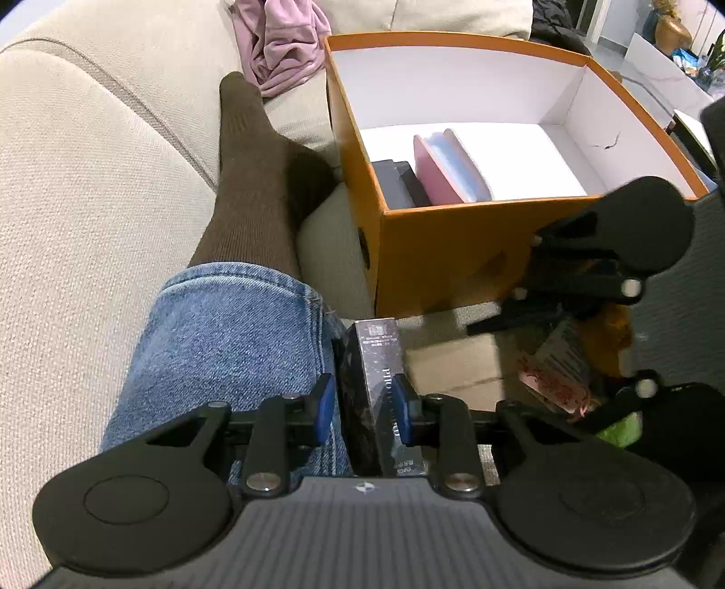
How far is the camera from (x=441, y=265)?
17.0 cm

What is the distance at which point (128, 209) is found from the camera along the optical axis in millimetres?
179

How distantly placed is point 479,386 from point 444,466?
153 millimetres

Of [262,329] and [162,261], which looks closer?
[262,329]

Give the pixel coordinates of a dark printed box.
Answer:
(372, 358)

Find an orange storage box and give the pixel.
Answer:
[453,254]

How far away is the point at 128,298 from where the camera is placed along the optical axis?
0.542ft

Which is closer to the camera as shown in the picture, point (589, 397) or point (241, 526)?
point (241, 526)

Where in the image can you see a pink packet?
(553, 385)

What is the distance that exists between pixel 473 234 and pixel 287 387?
0.352ft

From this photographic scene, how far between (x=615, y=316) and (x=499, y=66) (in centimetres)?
25.7

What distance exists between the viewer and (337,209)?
0.286 meters

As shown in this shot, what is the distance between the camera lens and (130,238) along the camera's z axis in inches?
6.94

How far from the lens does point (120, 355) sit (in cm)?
15.2

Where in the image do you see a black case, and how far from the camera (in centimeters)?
[399, 181], 18.6 centimeters

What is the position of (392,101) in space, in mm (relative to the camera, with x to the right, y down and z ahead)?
(26, -191, 282)

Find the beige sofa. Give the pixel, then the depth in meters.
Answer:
[91,181], 0.151 meters

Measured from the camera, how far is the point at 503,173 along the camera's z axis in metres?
0.286

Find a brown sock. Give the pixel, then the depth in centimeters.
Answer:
[254,181], 25.5 centimeters

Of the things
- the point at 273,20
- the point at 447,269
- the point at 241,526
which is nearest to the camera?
the point at 241,526

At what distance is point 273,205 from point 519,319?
0.193m

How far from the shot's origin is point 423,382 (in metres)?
0.209

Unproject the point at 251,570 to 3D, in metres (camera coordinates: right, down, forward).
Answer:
(-0.017, 0.041, 0.037)
